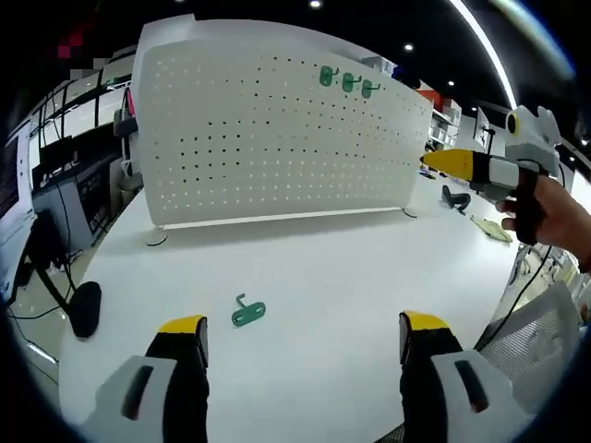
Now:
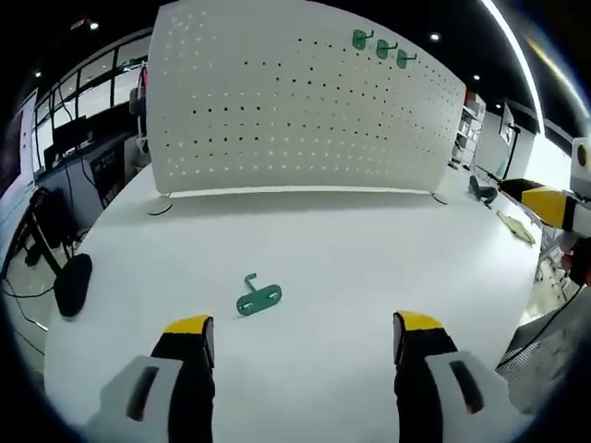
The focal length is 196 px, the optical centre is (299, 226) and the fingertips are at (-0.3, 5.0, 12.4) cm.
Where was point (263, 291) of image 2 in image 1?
[251, 307]
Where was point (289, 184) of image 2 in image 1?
[270, 213]
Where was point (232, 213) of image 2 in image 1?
[221, 243]
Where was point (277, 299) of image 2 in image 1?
[262, 313]
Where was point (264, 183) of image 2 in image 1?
[248, 214]
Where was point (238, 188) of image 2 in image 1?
[225, 220]
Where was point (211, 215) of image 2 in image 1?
[202, 245]
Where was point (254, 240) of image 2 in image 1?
[241, 266]
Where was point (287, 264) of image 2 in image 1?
[271, 284]
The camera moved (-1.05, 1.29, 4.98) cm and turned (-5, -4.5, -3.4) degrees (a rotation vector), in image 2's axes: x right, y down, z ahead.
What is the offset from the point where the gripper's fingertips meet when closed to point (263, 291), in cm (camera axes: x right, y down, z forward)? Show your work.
In image 1: (251, 307)
Lens distortion: small
With the camera's turn undone = (251, 307) rotated by (5, 4.5, 3.4) degrees = (264, 284)
Disparity in y = 284 - 291 = -7 px, too small to triangulate
Depth by eye ≈ 16.5 cm
Right of the camera ≈ -3.2 cm
Down from the camera ≈ 5.8 cm
From the fingertips = (right, down, depth) - fingertips = (-3.2, 5.8, 16.5) - (-0.3, 5.0, 12.4) = (-2.9, 0.8, 4.1) cm
Would closing now pinch that exact spot? no
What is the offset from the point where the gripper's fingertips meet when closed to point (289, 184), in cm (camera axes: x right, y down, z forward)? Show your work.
In image 1: (270, 213)
Lens distortion: small
With the camera's turn undone = (270, 213) rotated by (5, 4.5, 3.4) degrees = (287, 195)
Disparity in y = 195 - 184 = 11 px
Pixels from centre = 195 - 226 = -31 px
Depth = (focal length × move down - pixels from centre × move ahead) / disparity = (196 × 1.29 - (-31) × 4.98) / 11 = (252.84 - (-154.38)) / 11 = 407.22 / 11 = 37.0 cm
Right of the camera ≈ -2.0 cm
Down from the camera ≈ -8.1 cm
From the fingertips = (right, down, depth) - fingertips = (-2.0, -8.1, 37.0) - (-0.3, 5.0, 12.4) = (-1.7, -13.1, 24.6) cm
Would closing now pinch that exact spot? no
